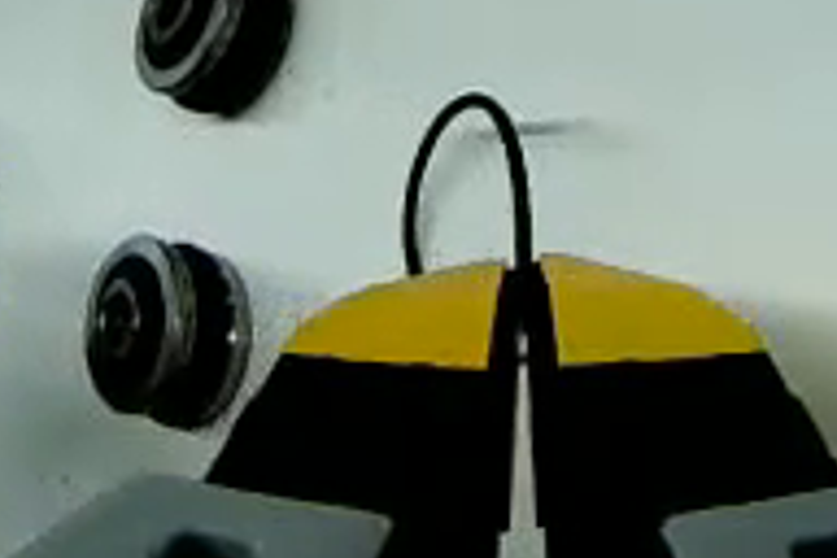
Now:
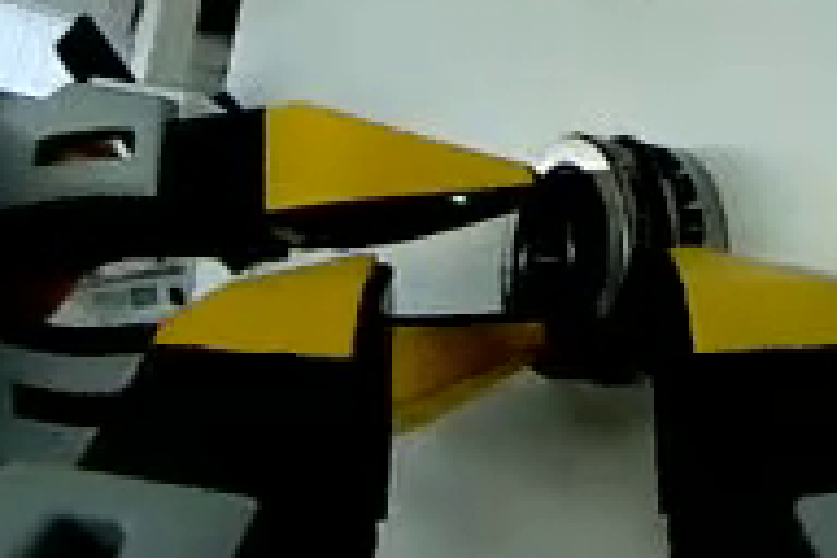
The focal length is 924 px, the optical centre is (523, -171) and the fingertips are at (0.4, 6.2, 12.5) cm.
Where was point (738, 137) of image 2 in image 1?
[269, 256]
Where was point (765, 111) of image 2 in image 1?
[289, 246]
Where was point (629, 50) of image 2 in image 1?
[200, 173]
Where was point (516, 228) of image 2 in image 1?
[96, 290]
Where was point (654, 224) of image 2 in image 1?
[205, 312]
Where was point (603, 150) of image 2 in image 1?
[166, 251]
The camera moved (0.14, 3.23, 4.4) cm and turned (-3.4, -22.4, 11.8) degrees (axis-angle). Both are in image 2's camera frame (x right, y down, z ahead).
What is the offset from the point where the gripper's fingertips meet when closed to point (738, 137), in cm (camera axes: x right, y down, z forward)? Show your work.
Same point in image 1: (269, 256)
Lens distortion: too large to triangulate
Depth ≈ 13.6 cm
Right of the camera ≈ 3.4 cm
Down from the camera ≈ 4.8 cm
From the fingertips = (right, down, depth) - fingertips = (3.4, 4.8, 13.6) - (0.4, 6.2, 12.5) = (3.0, -1.4, 1.1) cm
Is that point where the fingertips would close? maybe
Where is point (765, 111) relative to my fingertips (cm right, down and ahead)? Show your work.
Same point in image 1: (289, 246)
Lens distortion: too large to triangulate
Depth ≈ 13.3 cm
Right of the camera ≈ 3.7 cm
Down from the camera ≈ 4.3 cm
From the fingertips = (right, down, depth) - fingertips = (3.7, 4.3, 13.3) - (0.4, 6.2, 12.5) = (3.3, -1.9, 0.8) cm
Is that point where the fingertips would close? no
